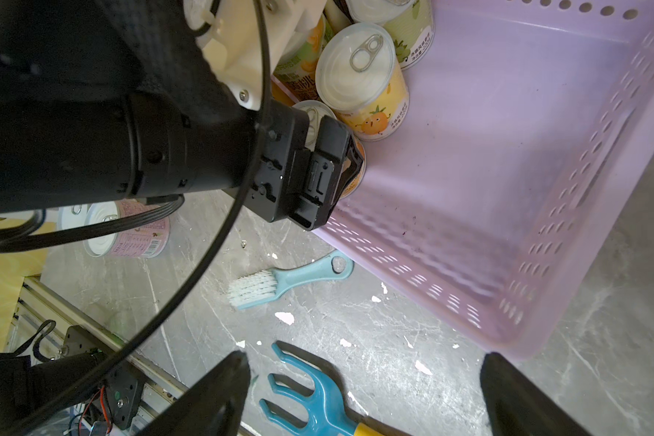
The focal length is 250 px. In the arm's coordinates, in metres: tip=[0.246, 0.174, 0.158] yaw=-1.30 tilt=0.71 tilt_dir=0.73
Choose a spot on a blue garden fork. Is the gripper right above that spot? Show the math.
Blue garden fork: pixel (329, 422)
Going straight down, the gripper lands at: (417, 307)
Gap right in the image ≈ -0.084 m
Gap up in the image ≈ -0.103 m
Image right, in the arm's axes = (cos(yaw), sin(yaw)) = (cos(-1.30), sin(-1.30)) = (0.267, -0.964)
Image up, in the arm's axes = (-sin(yaw), cos(yaw)) = (0.964, 0.267)
Move = gap right × image right + gap up × image up = -0.084 × (0.267, -0.964) + (-0.103) × (0.964, 0.267) = (-0.122, 0.053) m
Target = tip + move = (0.246, 0.174) + (-0.122, 0.053) = (0.124, 0.227) m
Length of the move = √((-0.122)² + 0.053²) = 0.133 m
Lined up (within 0.02 m)? 0.133 ≥ 0.02, so no
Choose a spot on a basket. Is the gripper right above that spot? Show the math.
Basket: pixel (548, 88)
Going straight down, the gripper lands at: (417, 307)
Gap right in the image ≈ 0.119 m
Gap up in the image ≈ 0.180 m
Image right, in the arm's axes = (cos(yaw), sin(yaw)) = (cos(-1.30), sin(-1.30)) = (0.267, -0.964)
Image up, in the arm's axes = (-sin(yaw), cos(yaw)) = (0.964, 0.267)
Move = gap right × image right + gap up × image up = 0.119 × (0.267, -0.964) + 0.180 × (0.964, 0.267) = (0.205, -0.067) m
Target = tip + move = (0.246, 0.174) + (0.205, -0.067) = (0.451, 0.107) m
Length of the move = √(0.205² + (-0.067)²) = 0.216 m
Lined up (within 0.02 m)? 0.216 ≥ 0.02, so no
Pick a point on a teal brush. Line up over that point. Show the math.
Teal brush: pixel (257, 288)
Going straight down, the gripper lands at: (417, 307)
Gap right in the image ≈ -0.176 m
Gap up in the image ≈ 0.010 m
Image right, in the arm's axes = (cos(yaw), sin(yaw)) = (cos(-1.30), sin(-1.30)) = (0.267, -0.964)
Image up, in the arm's axes = (-sin(yaw), cos(yaw)) = (0.964, 0.267)
Move = gap right × image right + gap up × image up = -0.176 × (0.267, -0.964) + 0.010 × (0.964, 0.267) = (-0.037, 0.172) m
Target = tip + move = (0.246, 0.174) + (-0.037, 0.172) = (0.209, 0.346) m
Length of the move = √((-0.037)² + 0.172²) = 0.176 m
Lined up to begin with (within 0.02 m)? 0.176 ≥ 0.02, so no
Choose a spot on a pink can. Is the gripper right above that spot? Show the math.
Pink can: pixel (139, 242)
Going straight down, the gripper lands at: (417, 307)
Gap right in the image ≈ -0.364 m
Gap up in the image ≈ 0.062 m
Image right, in the arm's axes = (cos(yaw), sin(yaw)) = (cos(-1.30), sin(-1.30)) = (0.267, -0.964)
Image up, in the arm's axes = (-sin(yaw), cos(yaw)) = (0.964, 0.267)
Move = gap right × image right + gap up × image up = -0.364 × (0.267, -0.964) + 0.062 × (0.964, 0.267) = (-0.037, 0.367) m
Target = tip + move = (0.246, 0.174) + (-0.037, 0.367) = (0.209, 0.541) m
Length of the move = √((-0.037)² + 0.367²) = 0.369 m
Lined up (within 0.02 m)? 0.369 ≥ 0.02, so no
